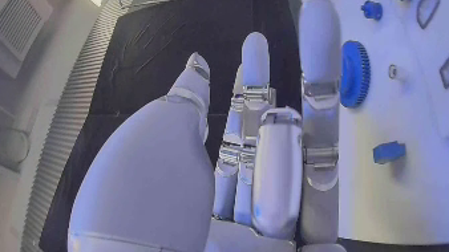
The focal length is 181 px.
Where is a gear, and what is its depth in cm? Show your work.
Location: (355, 73)
Opposite edges: (355, 41), (355, 108)
Apparent span = 108 - 41 = 67 px
Physical span ≈ 5.6 cm
Depth = focal length · physical span / apparent span = 181 · 5.6 / 67 = 15.1 cm
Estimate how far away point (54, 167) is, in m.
1.08
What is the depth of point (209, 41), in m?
0.95
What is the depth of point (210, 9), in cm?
105.1
